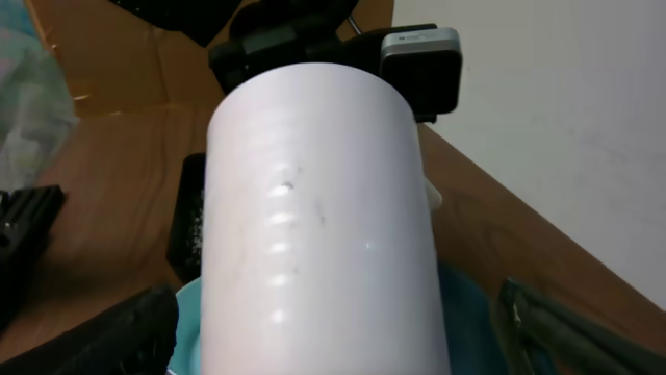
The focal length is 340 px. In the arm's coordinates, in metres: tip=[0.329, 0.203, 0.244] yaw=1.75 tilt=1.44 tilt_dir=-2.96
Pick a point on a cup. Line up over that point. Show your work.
Cup: at (324, 218)
Going straight down, the gripper lands at: (329, 310)
Offset right in the picture ≈ -0.001 m
Offset up in the picture ≈ 0.000 m
Picture right, in the arm's axes = (cos(yaw), sin(yaw)) = (cos(1.75), sin(1.75)) = (-0.178, 0.984)
Picture up, in the arm's axes = (-sin(yaw), cos(yaw)) = (-0.984, -0.178)
Move = offset right × picture right + offset up × picture up = -0.001 × (-0.178, 0.984) + 0.000 × (-0.984, -0.178) = (0.000, -0.001) m
New position = tip + move = (0.329, 0.203) + (0.000, -0.001) = (0.329, 0.202) m
Length of the move = √(0.000² + (-0.001)²) = 0.001 m
Lined up before the move (within 0.02 m)? 0.001 < 0.02, so yes
